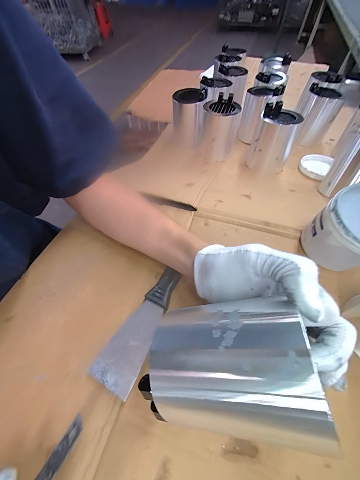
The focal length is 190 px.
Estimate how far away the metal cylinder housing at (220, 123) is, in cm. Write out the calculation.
Endpoints: (222, 92), (214, 162)
Real size ≈ 17.5 cm
Apparent size = √((222 − 214)² + (162 − 92)²) = 70 px
Distance from the camera = focal length × real size ÷ apparent size = 190 × 17.5 ÷ 70 = 47.5 cm
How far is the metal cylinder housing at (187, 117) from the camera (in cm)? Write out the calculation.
Endpoints: (190, 87), (182, 145)
Real size ≈ 15.6 cm
Apparent size = √((190 − 182)² + (145 − 87)²) = 59 px
Distance from the camera = focal length × real size ÷ apparent size = 190 × 15.6 ÷ 59 = 50.2 cm
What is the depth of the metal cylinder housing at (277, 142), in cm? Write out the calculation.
Endpoints: (282, 101), (253, 171)
Real size ≈ 17.2 cm
Apparent size = √((282 − 253)² + (171 − 101)²) = 76 px
Distance from the camera = focal length × real size ÷ apparent size = 190 × 17.2 ÷ 76 = 43.0 cm
